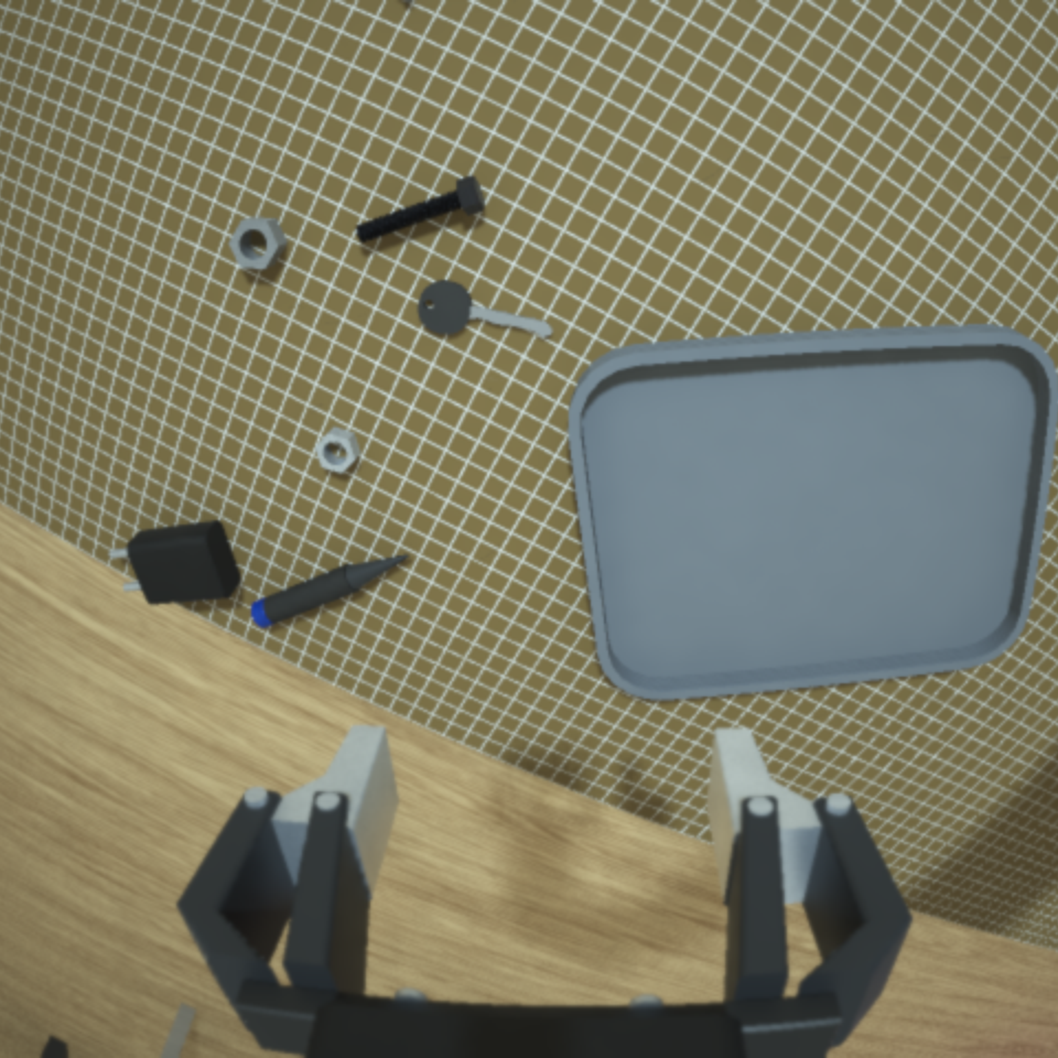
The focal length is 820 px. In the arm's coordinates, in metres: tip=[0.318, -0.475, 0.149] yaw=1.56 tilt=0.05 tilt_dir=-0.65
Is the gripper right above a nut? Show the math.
Nut: pixel (331, 457)
Going straight down, the gripper lands at: (584, 465)
Error right in the image ≈ -0.109 m
Error up in the image ≈ -0.002 m
Image right, in the arm's axes = (cos(yaw), sin(yaw)) = (cos(1.56), sin(1.56)) = (0.011, 1.000)
Image up, in the arm's axes = (-sin(yaw), cos(yaw)) = (-1.000, 0.011)
Move = error right × image right + error up × image up = -0.109 × (0.011, 1.000) + (-0.002) × (-1.000, 0.011) = (0.001, -0.109) m
Target = tip + move = (0.318, -0.475) + (0.001, -0.109) = (0.319, -0.584) m
Length of the move = √(0.001² + (-0.109)²) = 0.109 m
Lined up (within 0.02 m)? 0.109 ≥ 0.02, so no
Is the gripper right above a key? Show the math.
Key: pixel (461, 311)
Going straight down, the gripper lands at: (584, 465)
Error right in the image ≈ -0.049 m
Error up in the image ≈ 0.059 m
Image right, in the arm's axes = (cos(yaw), sin(yaw)) = (cos(1.56), sin(1.56)) = (0.011, 1.000)
Image up, in the arm's axes = (-sin(yaw), cos(yaw)) = (-1.000, 0.011)
Move = error right × image right + error up × image up = -0.049 × (0.011, 1.000) + 0.059 × (-1.000, 0.011) = (-0.060, -0.048) m
Target = tip + move = (0.318, -0.475) + (-0.060, -0.048) = (0.258, -0.523) m
Length of the move = √((-0.060)² + (-0.048)²) = 0.077 m
Lined up (within 0.02 m)? 0.077 ≥ 0.02, so no
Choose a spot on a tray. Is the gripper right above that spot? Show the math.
Tray: pixel (812, 503)
Going straight down, the gripper lands at: (584, 465)
Error right in the image ≈ 0.096 m
Error up in the image ≈ -0.020 m
Image right, in the arm's axes = (cos(yaw), sin(yaw)) = (cos(1.56), sin(1.56)) = (0.011, 1.000)
Image up, in the arm's axes = (-sin(yaw), cos(yaw)) = (-1.000, 0.011)
Move = error right × image right + error up × image up = 0.096 × (0.011, 1.000) + (-0.020) × (-1.000, 0.011) = (0.021, 0.096) m
Target = tip + move = (0.318, -0.475) + (0.021, 0.096) = (0.339, -0.379) m
Length of the move = √(0.021² + 0.096²) = 0.098 m
Lined up (within 0.02 m)? 0.098 ≥ 0.02, so no
